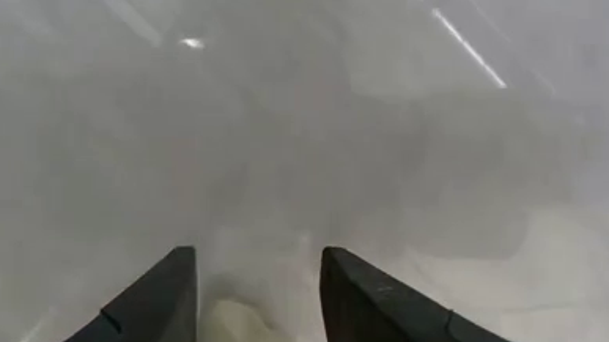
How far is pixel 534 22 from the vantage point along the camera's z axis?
109 mm

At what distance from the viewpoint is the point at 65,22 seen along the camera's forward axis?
0.100 m

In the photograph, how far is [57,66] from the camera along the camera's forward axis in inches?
4.03

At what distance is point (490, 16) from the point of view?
108mm

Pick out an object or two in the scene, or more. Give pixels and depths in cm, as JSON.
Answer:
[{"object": "trinket", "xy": [246, 341], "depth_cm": 11.8}]

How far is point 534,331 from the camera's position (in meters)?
0.130

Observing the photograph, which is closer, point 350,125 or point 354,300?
point 354,300

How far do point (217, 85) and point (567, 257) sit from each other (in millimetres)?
87

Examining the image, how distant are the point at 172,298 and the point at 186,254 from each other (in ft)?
0.071

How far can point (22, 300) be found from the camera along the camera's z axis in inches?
4.60

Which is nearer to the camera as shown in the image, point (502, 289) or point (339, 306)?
point (339, 306)

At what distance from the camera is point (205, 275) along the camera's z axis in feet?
0.391

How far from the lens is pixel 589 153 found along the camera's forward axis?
0.118 m

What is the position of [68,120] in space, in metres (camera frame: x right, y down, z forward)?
(-0.052, -0.011, 0.106)

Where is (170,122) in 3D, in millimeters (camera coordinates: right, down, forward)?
(-29, -11, 108)

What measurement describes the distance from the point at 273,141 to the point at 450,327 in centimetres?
5.4

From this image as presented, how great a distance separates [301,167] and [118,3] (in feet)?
0.168

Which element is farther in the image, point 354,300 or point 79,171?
point 79,171
